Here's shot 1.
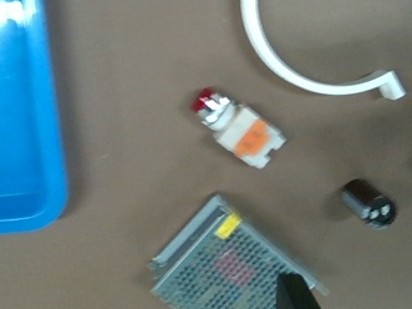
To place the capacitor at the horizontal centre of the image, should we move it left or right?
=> left
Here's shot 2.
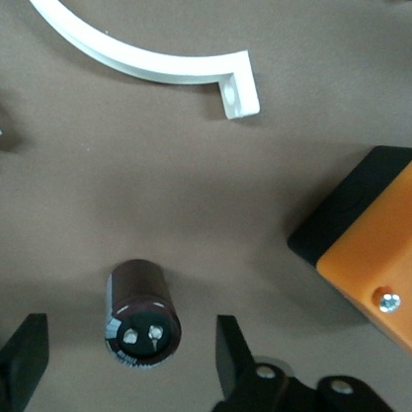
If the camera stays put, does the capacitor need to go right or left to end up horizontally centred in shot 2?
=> right
